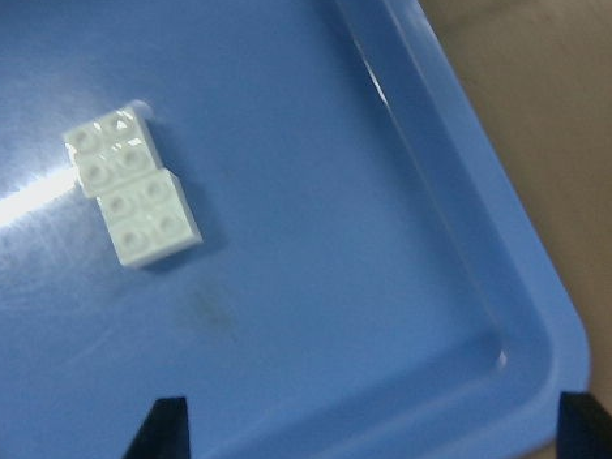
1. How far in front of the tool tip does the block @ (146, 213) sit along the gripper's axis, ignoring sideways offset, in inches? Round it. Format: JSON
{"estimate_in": 4}
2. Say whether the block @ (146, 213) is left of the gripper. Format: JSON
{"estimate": true}
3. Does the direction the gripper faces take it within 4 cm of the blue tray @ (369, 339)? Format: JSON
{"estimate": true}
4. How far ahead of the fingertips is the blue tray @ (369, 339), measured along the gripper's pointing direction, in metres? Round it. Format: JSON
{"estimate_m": 0.10}
